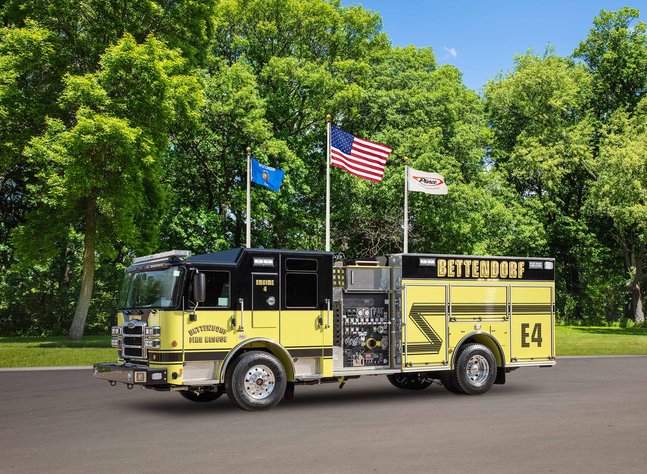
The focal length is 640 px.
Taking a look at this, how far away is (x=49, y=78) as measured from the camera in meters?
27.6

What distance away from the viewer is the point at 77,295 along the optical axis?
127 feet

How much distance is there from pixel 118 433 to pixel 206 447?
1.76 m

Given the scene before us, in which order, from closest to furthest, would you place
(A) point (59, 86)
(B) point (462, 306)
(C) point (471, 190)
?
(B) point (462, 306), (A) point (59, 86), (C) point (471, 190)

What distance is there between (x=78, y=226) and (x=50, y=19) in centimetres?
1138

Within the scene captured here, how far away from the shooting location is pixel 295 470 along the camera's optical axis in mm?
7125

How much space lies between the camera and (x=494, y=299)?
13977mm

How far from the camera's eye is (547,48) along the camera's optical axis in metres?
48.3

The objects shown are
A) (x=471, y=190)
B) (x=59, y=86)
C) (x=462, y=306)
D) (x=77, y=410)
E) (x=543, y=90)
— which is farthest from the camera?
(x=543, y=90)

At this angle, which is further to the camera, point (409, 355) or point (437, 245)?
point (437, 245)

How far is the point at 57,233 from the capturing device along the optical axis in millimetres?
28062

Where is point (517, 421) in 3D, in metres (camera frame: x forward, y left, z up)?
(10.26, -3.12, -2.98)

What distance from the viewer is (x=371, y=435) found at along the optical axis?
30.1ft

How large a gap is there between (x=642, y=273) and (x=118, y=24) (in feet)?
128

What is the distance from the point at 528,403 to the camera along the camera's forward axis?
488 inches

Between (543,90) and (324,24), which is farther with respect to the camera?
(543,90)

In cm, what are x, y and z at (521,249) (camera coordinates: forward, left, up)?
(4438, -1378, -84)

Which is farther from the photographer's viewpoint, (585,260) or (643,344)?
(585,260)

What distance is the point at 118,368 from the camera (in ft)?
36.4

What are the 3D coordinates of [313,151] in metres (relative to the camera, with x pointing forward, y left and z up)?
(36.28, 0.59, 4.88)

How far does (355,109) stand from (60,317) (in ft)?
70.7

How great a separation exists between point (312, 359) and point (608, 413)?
17.5ft

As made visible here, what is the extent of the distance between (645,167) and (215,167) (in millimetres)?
23785
